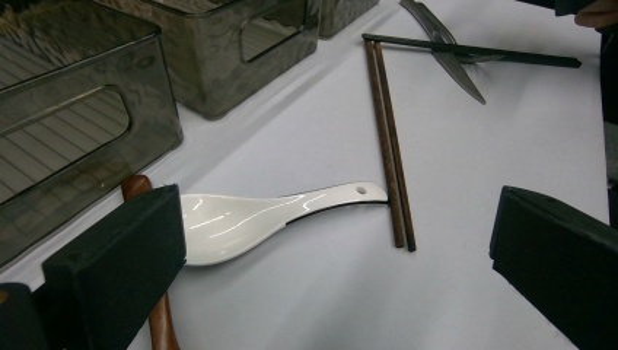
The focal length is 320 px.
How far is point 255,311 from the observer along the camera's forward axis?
0.150 metres

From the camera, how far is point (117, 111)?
0.230 m

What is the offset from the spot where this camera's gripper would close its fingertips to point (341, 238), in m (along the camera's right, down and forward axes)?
(0.009, 0.028, 0.066)

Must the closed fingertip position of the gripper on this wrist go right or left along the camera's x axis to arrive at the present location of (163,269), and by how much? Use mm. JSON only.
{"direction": "left", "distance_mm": 45}

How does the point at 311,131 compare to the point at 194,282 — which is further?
the point at 311,131

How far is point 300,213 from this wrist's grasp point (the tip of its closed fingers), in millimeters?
65

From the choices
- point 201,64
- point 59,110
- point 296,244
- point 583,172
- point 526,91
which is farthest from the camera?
point 526,91

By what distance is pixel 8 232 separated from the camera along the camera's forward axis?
145 millimetres

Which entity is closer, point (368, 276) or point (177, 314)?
point (177, 314)

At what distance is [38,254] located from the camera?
0.520 feet

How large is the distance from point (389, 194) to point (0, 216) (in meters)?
0.198

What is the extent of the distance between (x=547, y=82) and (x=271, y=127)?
28.4 cm

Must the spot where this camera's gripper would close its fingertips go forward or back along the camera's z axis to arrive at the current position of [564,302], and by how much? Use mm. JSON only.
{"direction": "back", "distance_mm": 47}

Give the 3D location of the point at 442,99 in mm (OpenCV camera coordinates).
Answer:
(118, -67, 281)

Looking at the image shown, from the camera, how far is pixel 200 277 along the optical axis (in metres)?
0.158

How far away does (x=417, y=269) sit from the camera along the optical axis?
0.172 m

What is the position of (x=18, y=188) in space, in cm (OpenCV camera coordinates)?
(-16.8, 0.8, 18.2)

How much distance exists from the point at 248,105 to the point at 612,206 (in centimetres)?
27.9

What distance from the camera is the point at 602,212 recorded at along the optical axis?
0.209 metres

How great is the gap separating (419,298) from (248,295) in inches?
3.39

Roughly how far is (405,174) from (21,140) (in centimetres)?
25.7

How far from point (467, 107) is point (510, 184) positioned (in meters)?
0.087

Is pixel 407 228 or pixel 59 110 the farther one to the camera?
pixel 407 228

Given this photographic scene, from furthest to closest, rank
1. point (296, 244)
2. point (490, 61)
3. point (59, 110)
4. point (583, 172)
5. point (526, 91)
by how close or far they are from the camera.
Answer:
point (490, 61), point (526, 91), point (583, 172), point (296, 244), point (59, 110)

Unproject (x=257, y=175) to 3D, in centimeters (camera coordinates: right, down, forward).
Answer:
(-3.4, 0.0, 20.5)

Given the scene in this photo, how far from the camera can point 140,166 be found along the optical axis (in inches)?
7.67

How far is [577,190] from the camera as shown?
221 millimetres
